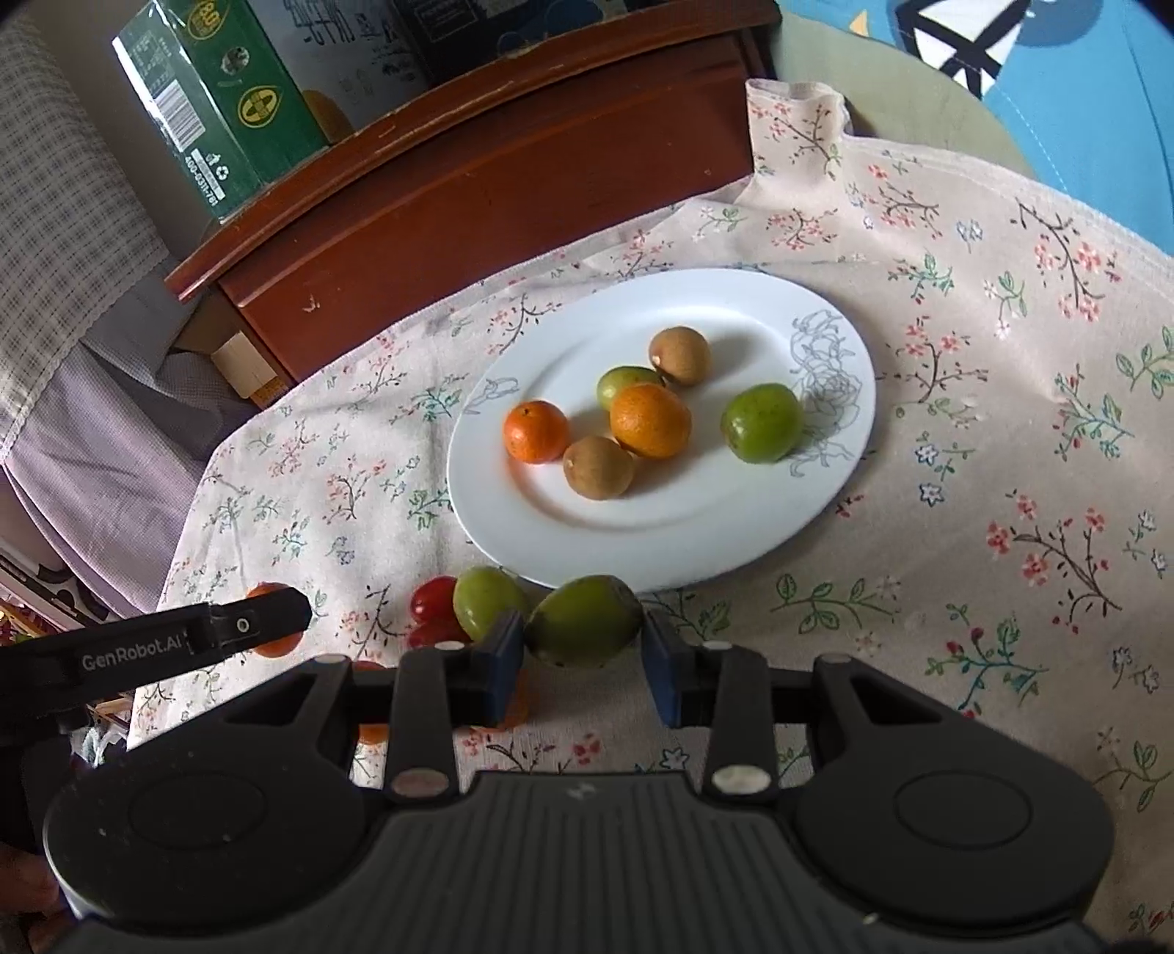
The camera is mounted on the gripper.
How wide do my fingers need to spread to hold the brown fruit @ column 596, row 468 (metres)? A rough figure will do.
Probably around 0.03 m.
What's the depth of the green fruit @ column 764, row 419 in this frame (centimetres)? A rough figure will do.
Maybe 19 cm.
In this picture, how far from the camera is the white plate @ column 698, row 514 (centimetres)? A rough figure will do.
Its depth is about 20 cm.
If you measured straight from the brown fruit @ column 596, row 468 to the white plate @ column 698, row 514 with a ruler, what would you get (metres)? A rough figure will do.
About 0.04 m.
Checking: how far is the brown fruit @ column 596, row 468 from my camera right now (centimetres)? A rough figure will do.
21 cm, roughly.
